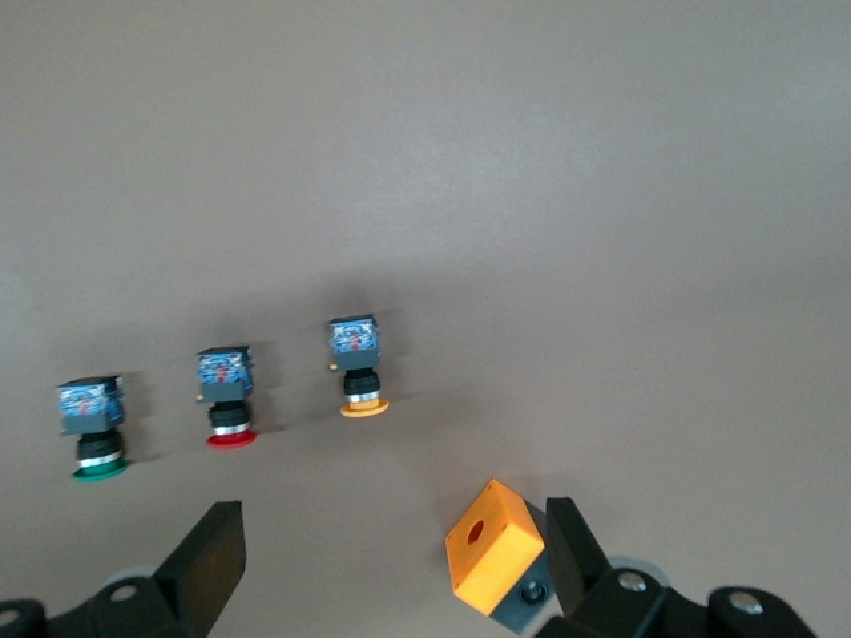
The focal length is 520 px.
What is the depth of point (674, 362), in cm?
44.7
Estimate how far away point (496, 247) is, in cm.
42.3
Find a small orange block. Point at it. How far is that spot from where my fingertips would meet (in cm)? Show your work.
Where the fingertips would meet: pixel (394, 508), depth: about 16.4 cm
Small orange block: pixel (495, 541), depth: about 38.1 cm
Ahead = object depth - fingertip depth = 38.1 - 16.4 = 21.7 cm
Right of the fingertips: about 6.0 cm
Down from the fingertips: about 10.4 cm
Total distance = sqrt(ahead^2 + right^2 + down^2) = sqrt(21.7^2 + 6.0^2 + 10.4^2) = 24.8 cm
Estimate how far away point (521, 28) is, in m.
0.396
